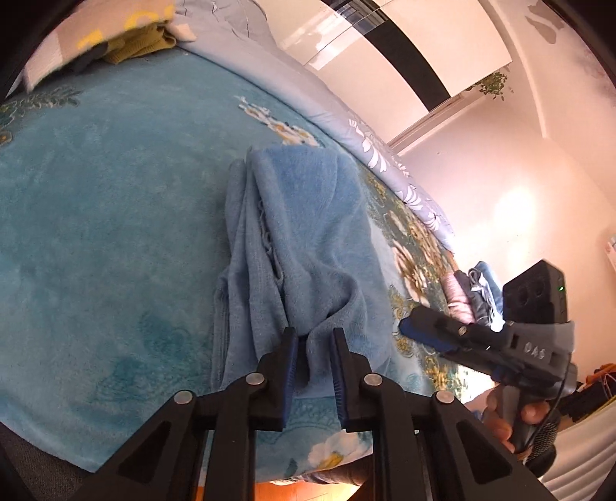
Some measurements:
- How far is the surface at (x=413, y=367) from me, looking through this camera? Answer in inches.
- Around 11.7 in.
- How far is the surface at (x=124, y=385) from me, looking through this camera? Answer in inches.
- Around 3.3 in.
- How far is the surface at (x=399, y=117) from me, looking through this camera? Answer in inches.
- Around 65.7 in.
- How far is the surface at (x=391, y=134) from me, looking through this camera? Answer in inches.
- Around 71.5 in.
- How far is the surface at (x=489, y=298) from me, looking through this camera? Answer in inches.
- Around 19.3 in.
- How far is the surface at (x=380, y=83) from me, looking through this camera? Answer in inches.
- Around 55.3 in.
